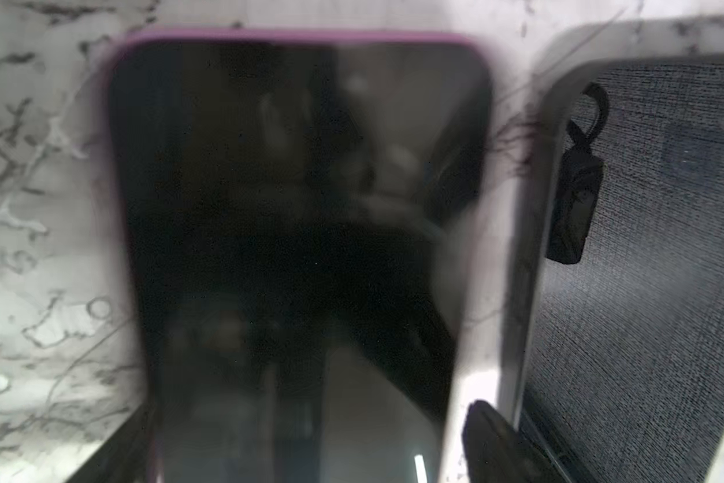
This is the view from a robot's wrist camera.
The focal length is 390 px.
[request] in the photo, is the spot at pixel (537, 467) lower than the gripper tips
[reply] yes
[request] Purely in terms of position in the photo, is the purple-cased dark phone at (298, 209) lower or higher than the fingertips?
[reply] higher
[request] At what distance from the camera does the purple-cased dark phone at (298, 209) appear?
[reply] approx. 8.5cm
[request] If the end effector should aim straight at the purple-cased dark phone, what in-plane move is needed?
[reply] 0.2cm to the left, 4.9cm up
